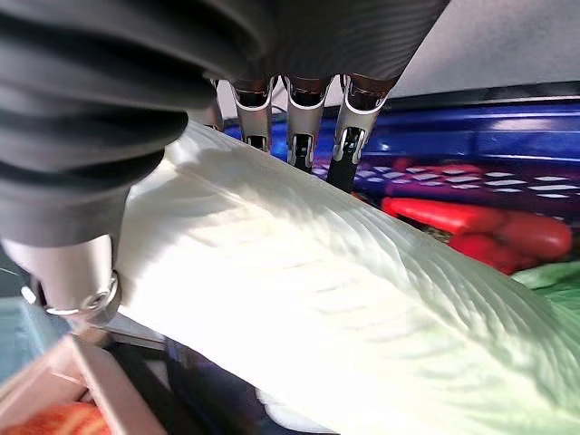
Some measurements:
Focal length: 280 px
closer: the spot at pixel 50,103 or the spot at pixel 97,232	spot at pixel 50,103
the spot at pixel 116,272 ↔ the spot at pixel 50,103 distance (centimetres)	7
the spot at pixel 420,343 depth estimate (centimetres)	11
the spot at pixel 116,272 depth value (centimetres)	10
